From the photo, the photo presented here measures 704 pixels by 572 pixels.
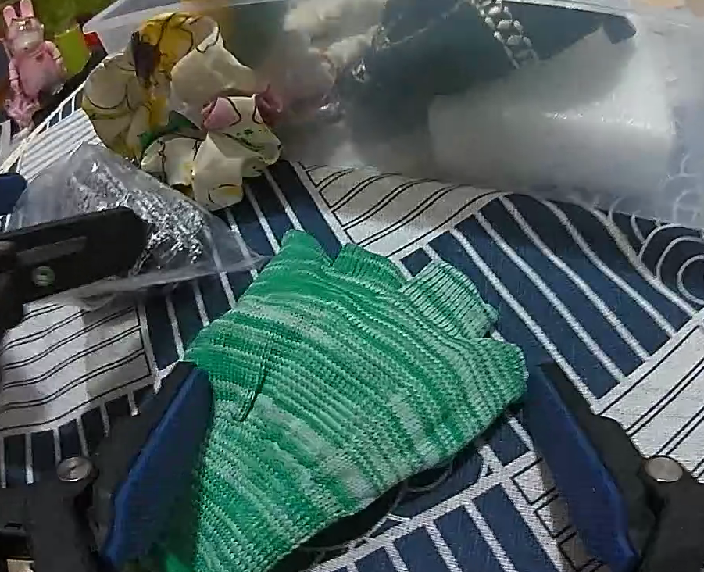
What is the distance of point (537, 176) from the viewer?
0.141 m

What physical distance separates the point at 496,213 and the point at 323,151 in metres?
0.066

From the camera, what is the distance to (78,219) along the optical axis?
11.2cm

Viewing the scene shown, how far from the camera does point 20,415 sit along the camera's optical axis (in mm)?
135

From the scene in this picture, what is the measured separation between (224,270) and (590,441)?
4.81 inches

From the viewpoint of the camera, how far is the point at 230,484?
9.5 cm

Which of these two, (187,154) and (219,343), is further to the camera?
(187,154)

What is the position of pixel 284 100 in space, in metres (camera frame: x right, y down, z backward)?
(-0.023, -0.062, -0.154)

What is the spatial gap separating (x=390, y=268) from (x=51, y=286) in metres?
0.090

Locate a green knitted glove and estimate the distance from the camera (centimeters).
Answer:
(333, 395), 10.2 centimeters

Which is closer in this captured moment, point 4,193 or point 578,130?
point 578,130

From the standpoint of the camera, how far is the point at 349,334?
0.110m

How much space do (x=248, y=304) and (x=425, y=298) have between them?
0.046 metres

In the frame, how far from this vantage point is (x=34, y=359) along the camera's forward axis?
15.0 centimetres

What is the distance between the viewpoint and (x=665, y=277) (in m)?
0.125

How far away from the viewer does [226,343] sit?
0.117 metres

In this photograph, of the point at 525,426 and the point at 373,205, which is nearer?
the point at 525,426

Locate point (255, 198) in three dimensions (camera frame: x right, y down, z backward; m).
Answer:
(-0.036, -0.033, -0.178)
